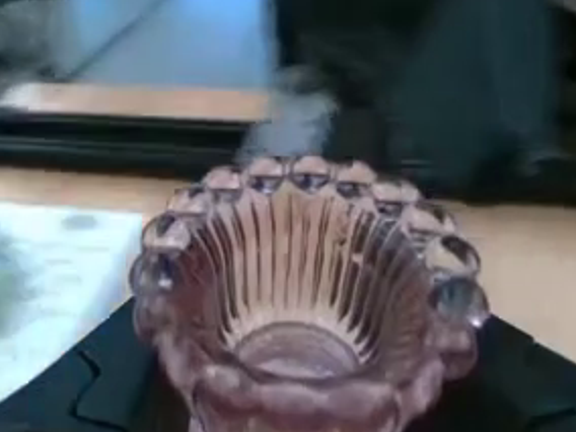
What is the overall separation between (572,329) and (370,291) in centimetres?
32.6

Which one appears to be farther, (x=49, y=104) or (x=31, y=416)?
(x=49, y=104)

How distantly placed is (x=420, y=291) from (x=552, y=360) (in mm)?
15

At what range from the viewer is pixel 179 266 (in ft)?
0.254

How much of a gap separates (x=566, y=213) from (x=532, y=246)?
0.049 m

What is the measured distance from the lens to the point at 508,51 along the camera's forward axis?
85mm

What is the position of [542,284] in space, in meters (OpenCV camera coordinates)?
(0.147, 0.040, 0.407)

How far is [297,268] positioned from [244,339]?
12 mm

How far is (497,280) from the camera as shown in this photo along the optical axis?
1.352 feet

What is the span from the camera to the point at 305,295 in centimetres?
9.1

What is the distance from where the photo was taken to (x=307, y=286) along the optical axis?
9.1cm

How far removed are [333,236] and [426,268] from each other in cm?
1.3

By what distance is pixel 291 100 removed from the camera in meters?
0.592

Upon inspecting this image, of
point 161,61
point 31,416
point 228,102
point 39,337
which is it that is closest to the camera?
point 31,416

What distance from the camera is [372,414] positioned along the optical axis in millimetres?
68

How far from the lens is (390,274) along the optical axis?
8.5 centimetres

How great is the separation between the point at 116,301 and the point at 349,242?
131mm

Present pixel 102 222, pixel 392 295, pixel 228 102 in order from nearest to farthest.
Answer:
pixel 392 295 → pixel 102 222 → pixel 228 102

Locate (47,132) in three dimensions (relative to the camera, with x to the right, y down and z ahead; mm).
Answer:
(-222, -76, 581)

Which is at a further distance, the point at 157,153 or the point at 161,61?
the point at 161,61

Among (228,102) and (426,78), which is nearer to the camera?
(426,78)

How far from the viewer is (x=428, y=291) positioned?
0.079m

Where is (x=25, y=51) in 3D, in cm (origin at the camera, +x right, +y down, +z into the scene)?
(-92.9, -57.9, 219.6)
